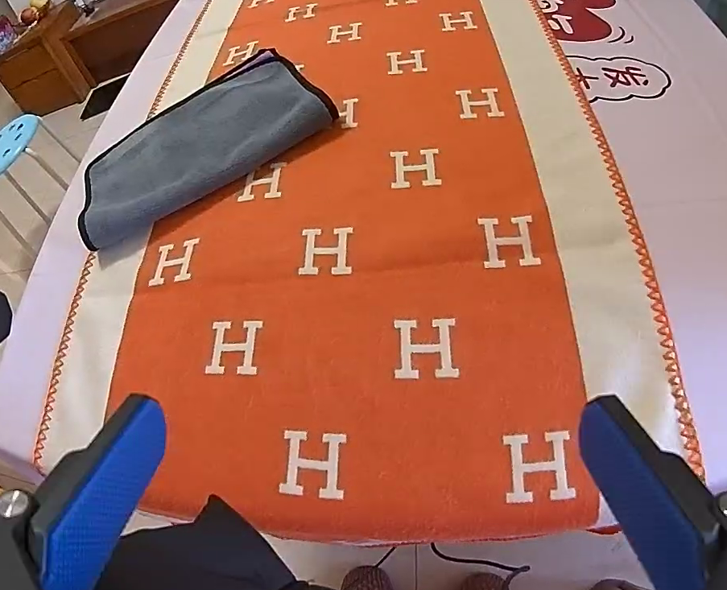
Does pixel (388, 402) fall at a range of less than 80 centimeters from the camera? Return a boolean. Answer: true
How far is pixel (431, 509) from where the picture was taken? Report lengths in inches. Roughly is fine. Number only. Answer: 11
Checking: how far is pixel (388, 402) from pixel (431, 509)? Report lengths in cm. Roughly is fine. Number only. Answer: 8
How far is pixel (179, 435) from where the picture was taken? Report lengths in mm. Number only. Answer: 353
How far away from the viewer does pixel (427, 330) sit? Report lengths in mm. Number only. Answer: 355
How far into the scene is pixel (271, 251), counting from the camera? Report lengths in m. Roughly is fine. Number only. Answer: 0.42
